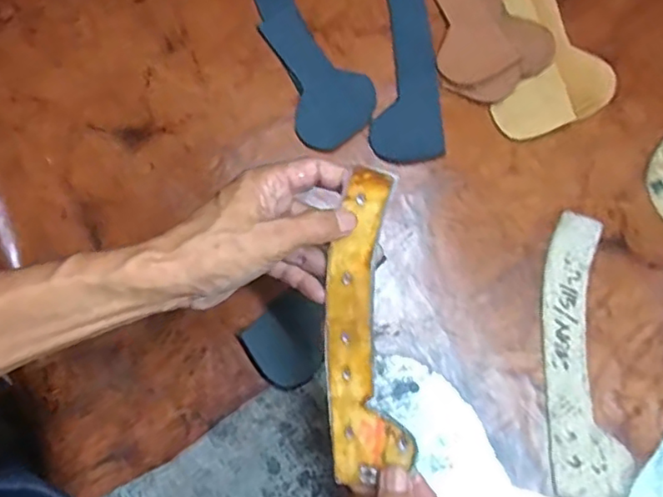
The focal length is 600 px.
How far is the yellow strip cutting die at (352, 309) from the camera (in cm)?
38.3
